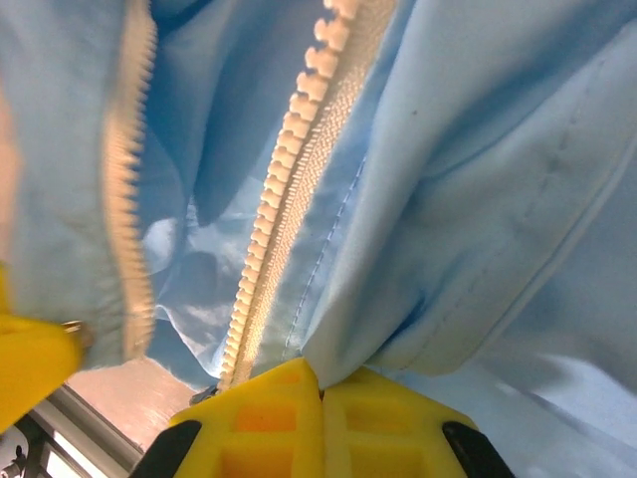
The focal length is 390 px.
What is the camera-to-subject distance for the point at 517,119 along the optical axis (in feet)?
0.254

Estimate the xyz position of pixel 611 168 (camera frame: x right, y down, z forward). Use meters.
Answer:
(0.057, -0.013, 0.074)

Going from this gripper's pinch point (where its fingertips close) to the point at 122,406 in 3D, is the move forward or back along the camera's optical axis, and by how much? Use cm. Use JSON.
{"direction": "forward", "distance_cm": 13.8}

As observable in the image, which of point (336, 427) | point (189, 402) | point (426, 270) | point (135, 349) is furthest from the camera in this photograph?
point (189, 402)

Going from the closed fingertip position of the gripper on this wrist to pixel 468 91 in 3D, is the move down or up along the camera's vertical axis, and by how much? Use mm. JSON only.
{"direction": "up", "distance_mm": 62}

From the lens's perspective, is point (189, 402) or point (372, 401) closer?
point (372, 401)

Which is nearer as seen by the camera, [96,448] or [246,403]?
[246,403]

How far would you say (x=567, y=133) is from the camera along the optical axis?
0.073 m

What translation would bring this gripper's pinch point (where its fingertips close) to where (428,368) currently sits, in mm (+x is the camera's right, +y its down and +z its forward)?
(26, -2, 2)

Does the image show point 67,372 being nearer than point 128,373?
Yes

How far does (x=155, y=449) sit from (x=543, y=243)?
81 mm

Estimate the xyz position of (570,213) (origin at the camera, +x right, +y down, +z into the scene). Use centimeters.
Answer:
(5.2, -0.5, 7.9)

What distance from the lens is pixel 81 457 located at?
0.259m

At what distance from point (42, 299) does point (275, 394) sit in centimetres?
7.5

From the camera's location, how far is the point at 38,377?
10.3 cm

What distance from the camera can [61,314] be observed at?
107 mm

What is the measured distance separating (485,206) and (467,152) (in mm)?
12

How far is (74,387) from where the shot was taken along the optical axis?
25.0cm

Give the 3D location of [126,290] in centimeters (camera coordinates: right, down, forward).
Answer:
(-5.5, 1.5, 11.2)

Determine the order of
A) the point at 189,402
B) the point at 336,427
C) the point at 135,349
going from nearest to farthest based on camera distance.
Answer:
1. the point at 336,427
2. the point at 135,349
3. the point at 189,402

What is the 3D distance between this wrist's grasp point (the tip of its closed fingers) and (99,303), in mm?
67

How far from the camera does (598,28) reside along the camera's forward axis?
0.069 metres

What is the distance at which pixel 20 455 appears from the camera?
0.937ft

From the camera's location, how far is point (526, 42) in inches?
2.78
